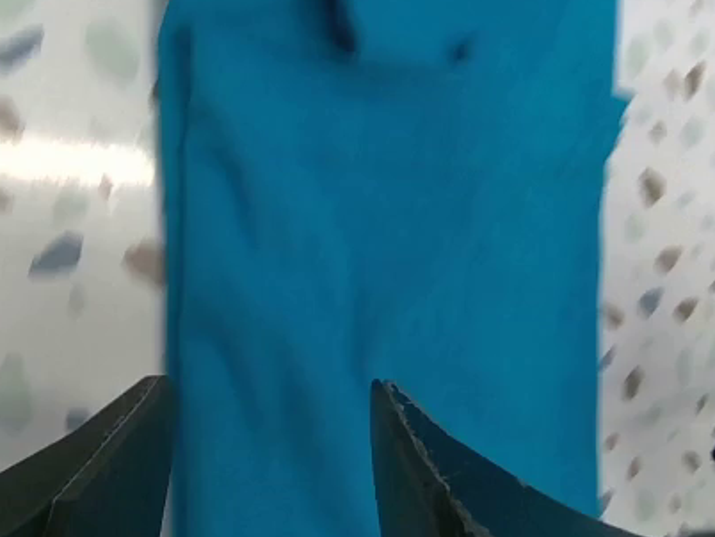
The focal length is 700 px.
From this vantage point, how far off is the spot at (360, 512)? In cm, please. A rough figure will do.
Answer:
25
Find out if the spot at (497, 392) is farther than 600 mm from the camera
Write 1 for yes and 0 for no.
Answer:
0
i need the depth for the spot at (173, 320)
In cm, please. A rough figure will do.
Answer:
21
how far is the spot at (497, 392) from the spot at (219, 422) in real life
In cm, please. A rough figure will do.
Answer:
12
